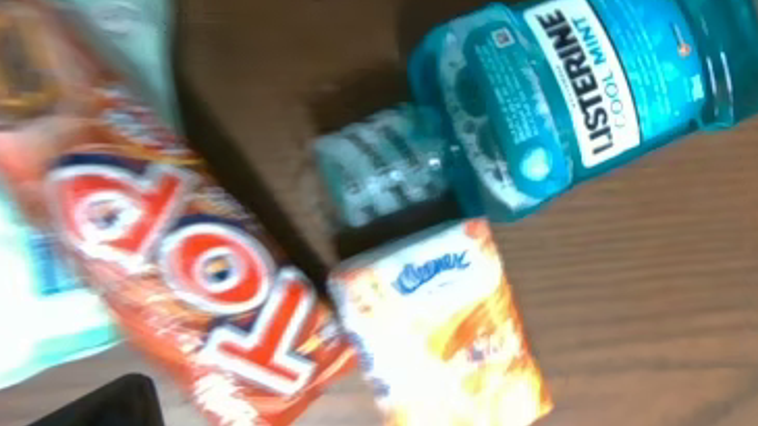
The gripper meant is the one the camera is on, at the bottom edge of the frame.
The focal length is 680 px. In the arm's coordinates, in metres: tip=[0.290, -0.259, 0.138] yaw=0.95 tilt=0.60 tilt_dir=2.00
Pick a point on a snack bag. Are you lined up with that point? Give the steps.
Snack bag: at (420, 291)
Where the gripper would land if lowered vertically: (348, 306)
Offset right in the picture ~ 0.022 m
Offset up in the picture ~ 0.003 m
Picture right, in the arm's axes = (cos(yaw), sin(yaw)) = (cos(0.95), sin(0.95)) = (0.582, 0.813)
Picture up, in the arm's axes = (-sin(yaw), cos(yaw)) = (-0.813, 0.582)
Move = offset right * picture right + offset up * picture up = 0.022 * (0.582, 0.813) + 0.003 * (-0.813, 0.582) = (0.010, 0.020) m
Target = tip + move = (0.290, -0.259) + (0.010, 0.020) = (0.300, -0.239) m
Length of the move = sqrt(0.010**2 + 0.020**2) = 0.022 m
Lined up (within 0.02 m)? 0.022 >= 0.02, so no
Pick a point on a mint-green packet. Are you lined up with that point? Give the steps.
Mint-green packet: at (19, 321)
Where the gripper would land if lowered vertically: (348, 306)
Offset right in the picture ~ -0.089 m
Offset up in the picture ~ -0.002 m
Picture right, in the arm's axes = (cos(yaw), sin(yaw)) = (cos(0.95), sin(0.95)) = (0.582, 0.813)
Picture up, in the arm's axes = (-sin(yaw), cos(yaw)) = (-0.813, 0.582)
Move = offset right * picture right + offset up * picture up = -0.089 * (0.582, 0.813) + (-0.002) * (-0.813, 0.582) = (-0.050, -0.074) m
Target = tip + move = (0.290, -0.259) + (-0.050, -0.074) = (0.240, -0.333) m
Length of the move = sqrt((-0.050)**2 + (-0.074)**2) = 0.089 m
Lined up (within 0.02 m)? 0.089 >= 0.02, so no
